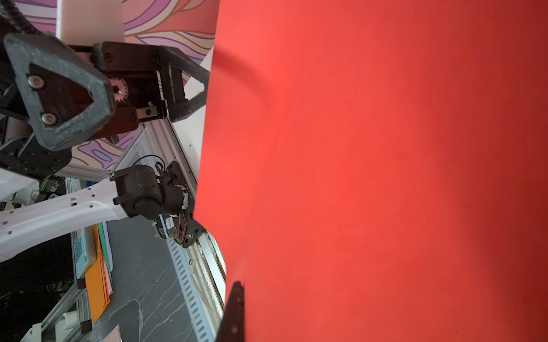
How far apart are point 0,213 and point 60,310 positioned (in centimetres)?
55.1

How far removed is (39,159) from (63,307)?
0.699 meters

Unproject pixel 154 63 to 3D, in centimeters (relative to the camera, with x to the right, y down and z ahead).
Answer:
(-10.6, -8.8, 18.2)

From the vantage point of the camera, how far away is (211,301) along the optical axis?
0.408 metres

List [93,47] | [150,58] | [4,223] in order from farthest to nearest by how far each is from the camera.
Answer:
[4,223] → [150,58] → [93,47]

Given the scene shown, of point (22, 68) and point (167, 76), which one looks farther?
point (167, 76)

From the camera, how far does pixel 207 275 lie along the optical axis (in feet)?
1.388

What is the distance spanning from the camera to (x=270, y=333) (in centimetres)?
17.4

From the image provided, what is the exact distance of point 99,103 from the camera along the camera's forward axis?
113mm

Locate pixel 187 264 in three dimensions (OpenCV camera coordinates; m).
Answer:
(-0.187, 0.187, 0.452)

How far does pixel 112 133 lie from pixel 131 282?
0.518 meters

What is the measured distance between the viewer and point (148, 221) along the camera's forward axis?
1.767 ft

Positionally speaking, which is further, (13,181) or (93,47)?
(13,181)

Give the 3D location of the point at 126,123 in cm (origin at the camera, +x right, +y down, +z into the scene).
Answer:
(-12.7, -3.8, 17.4)

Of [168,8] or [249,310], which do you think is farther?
[168,8]

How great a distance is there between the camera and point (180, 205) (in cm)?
46.5

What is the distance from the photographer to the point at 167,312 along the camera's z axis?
1.477ft

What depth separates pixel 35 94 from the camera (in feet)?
0.376

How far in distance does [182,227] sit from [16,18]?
41.9cm

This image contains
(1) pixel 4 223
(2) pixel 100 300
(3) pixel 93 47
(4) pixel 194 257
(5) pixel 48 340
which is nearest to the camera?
(3) pixel 93 47

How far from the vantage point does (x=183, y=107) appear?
193 millimetres

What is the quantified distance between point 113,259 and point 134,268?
0.338 feet

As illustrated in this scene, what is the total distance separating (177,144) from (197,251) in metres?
0.262
